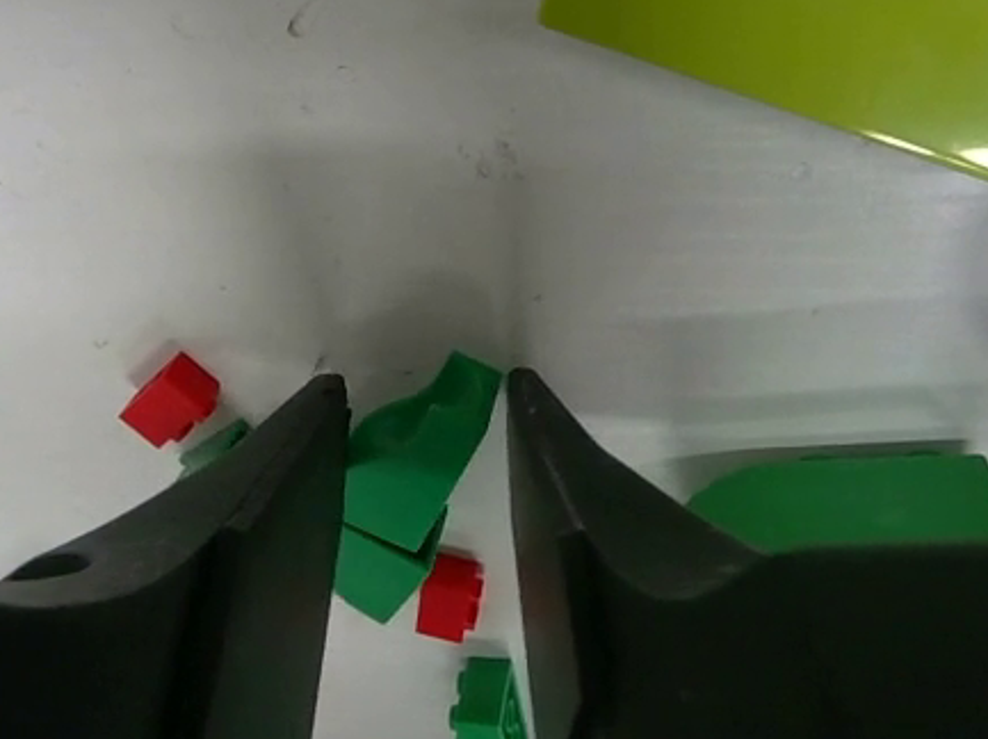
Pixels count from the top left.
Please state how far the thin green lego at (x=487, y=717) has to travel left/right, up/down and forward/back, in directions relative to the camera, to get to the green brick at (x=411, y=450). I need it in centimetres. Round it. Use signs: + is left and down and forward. 1, -6, -4
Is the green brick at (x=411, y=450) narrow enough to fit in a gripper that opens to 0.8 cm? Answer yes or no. no
